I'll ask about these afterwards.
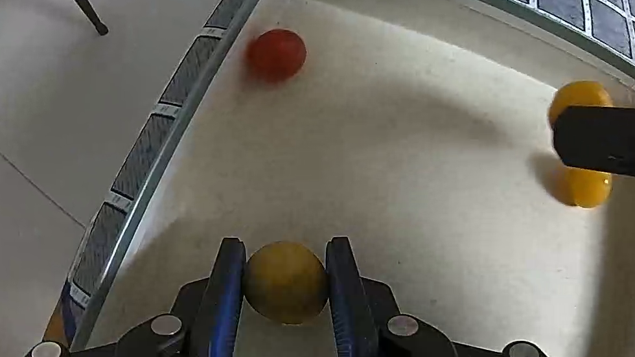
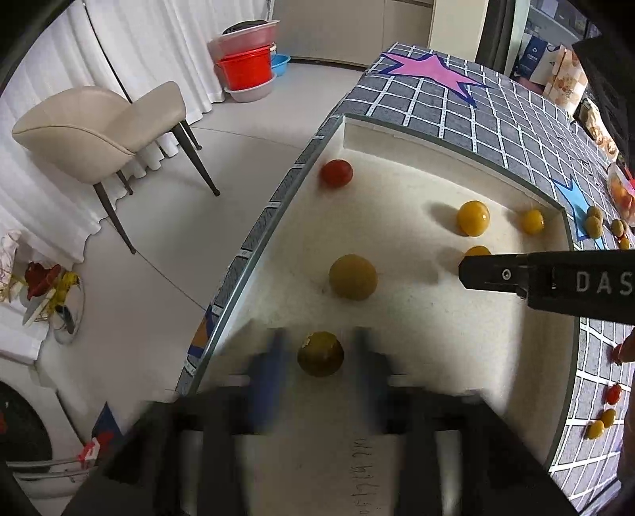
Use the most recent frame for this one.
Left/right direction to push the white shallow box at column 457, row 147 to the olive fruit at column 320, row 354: left.
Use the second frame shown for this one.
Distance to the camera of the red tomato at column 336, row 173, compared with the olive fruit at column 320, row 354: farther.
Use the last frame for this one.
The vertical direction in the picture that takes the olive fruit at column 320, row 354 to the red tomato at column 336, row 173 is up.
